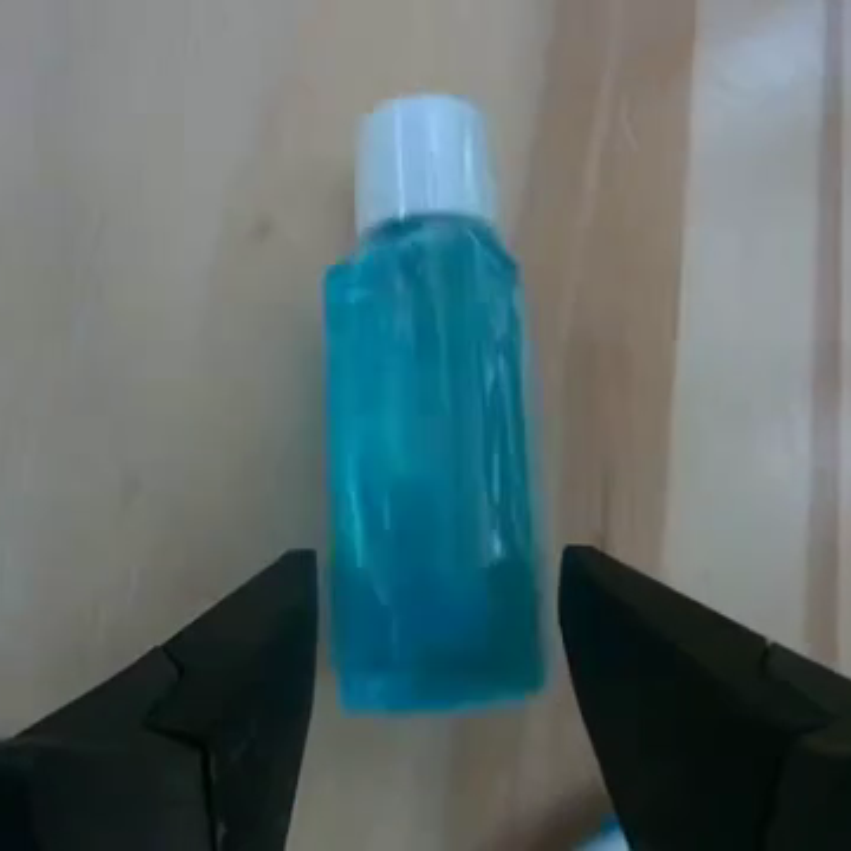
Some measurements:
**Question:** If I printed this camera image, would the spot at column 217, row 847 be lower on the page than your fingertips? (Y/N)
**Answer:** Y

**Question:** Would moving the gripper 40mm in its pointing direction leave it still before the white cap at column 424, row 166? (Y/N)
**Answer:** N

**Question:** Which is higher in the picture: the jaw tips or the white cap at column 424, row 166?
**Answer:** the white cap at column 424, row 166

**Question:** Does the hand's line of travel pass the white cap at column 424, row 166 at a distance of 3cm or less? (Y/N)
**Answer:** N

